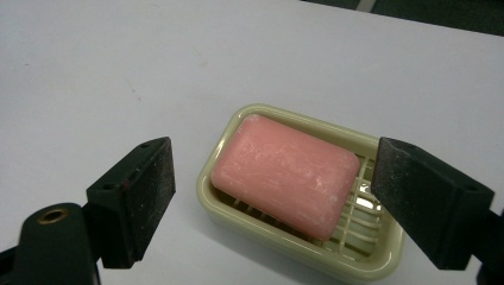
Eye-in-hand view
The real-world width of the pink soap bar near (282, 170) is close to 5.2cm.
Lengthwise, the pink soap bar near (282, 170) comes in at around 7.5cm.
